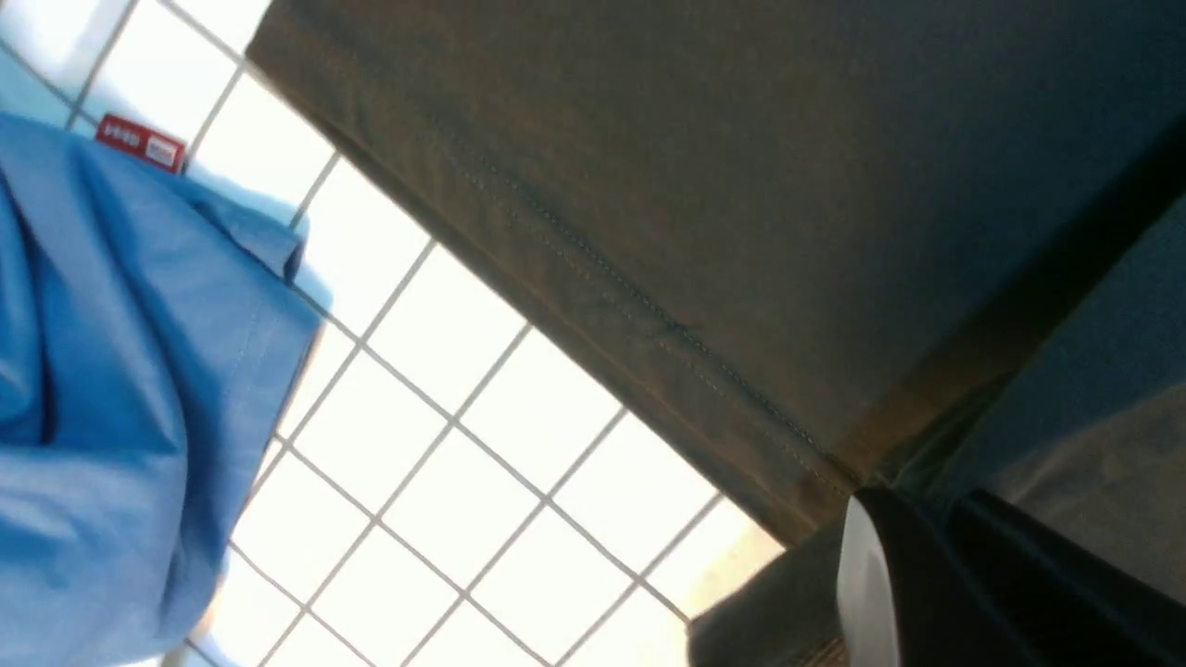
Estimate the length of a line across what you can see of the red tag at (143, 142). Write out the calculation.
Actual size ≈ 3.1 cm
Edge pixels: (99, 123), (184, 160)
Size in the image = √((184 - 99)² + (160 - 123)²) = 93 px
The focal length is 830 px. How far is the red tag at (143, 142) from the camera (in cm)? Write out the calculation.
Depth = focal length × actual size / size in the image = 830 × 3.1 / 93 = 27.7 cm
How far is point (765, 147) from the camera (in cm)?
21.9
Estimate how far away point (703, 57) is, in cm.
21.8
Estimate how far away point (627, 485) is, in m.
0.256
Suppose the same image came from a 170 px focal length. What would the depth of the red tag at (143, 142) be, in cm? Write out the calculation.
Depth = focal length × actual size / size in the image = 170 × 3.1 / 93 = 5.7 cm
